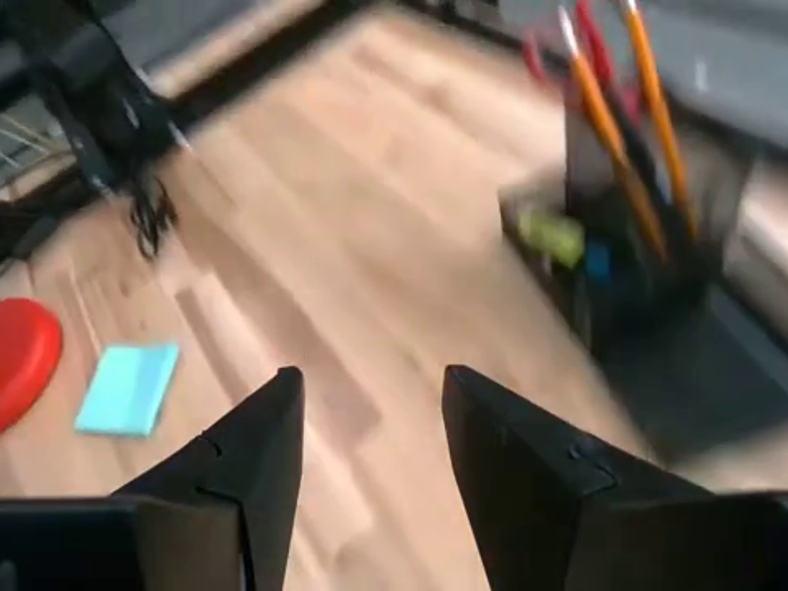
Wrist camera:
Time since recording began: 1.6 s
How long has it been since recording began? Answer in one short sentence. It has been 1.6 seconds since recording began.
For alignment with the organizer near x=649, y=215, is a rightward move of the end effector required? yep
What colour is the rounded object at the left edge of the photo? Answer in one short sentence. The rounded object is red.
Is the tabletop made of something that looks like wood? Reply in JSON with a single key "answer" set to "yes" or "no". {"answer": "yes"}
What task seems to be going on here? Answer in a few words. Gripper moving over a desk
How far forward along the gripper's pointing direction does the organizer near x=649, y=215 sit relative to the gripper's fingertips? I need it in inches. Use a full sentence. Along where the gripper points, the separation between its tips and the organizer near x=649, y=215 is 9.1 in.
